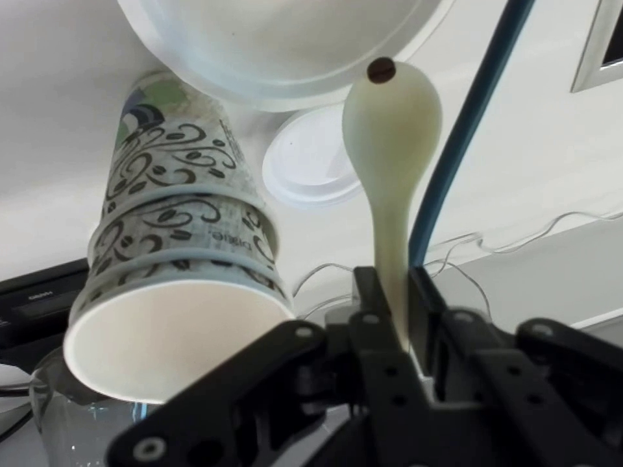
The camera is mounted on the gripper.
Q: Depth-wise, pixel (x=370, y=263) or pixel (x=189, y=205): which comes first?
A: pixel (x=189, y=205)
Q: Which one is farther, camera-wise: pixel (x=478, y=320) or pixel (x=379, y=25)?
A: pixel (x=379, y=25)
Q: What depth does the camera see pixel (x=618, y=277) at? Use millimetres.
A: 535
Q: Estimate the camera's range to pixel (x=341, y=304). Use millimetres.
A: 522
